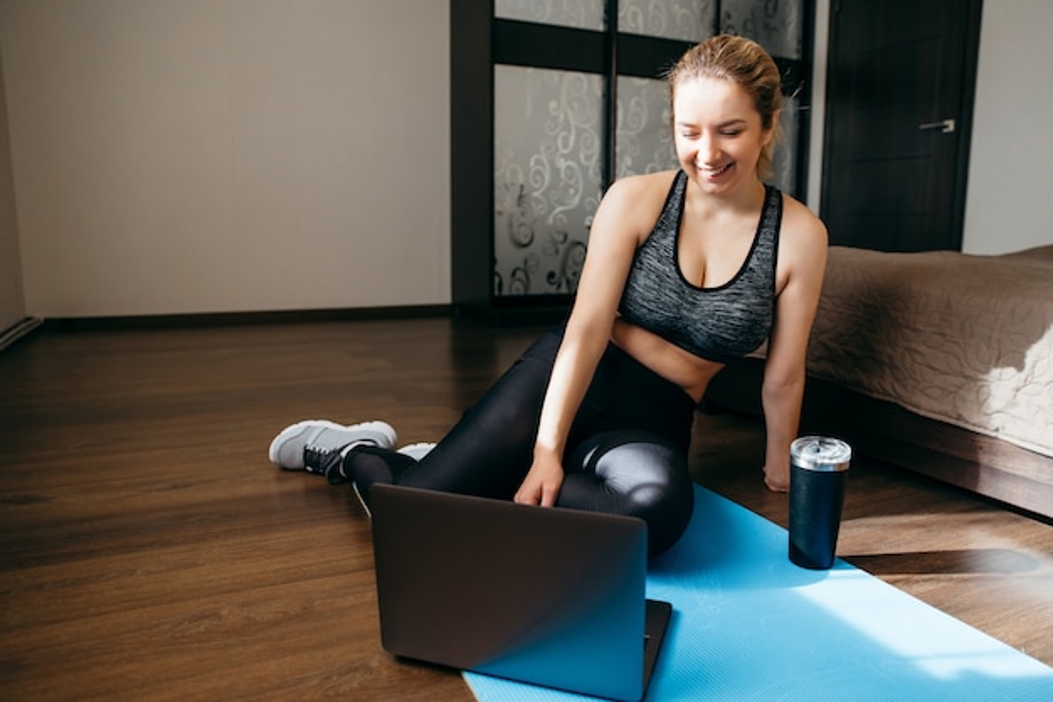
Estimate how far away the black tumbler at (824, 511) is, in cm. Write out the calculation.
Edges: (822, 435), (814, 570)
Actual size ~ 21.6 cm
Apparent size = sqrt((822 - 814)**2 + (570 - 435)**2) = 135 px
Focal length ~ 810 px
Depth = focal length * actual size / apparent size = 810 * 21.6 / 135 = 129.6 cm
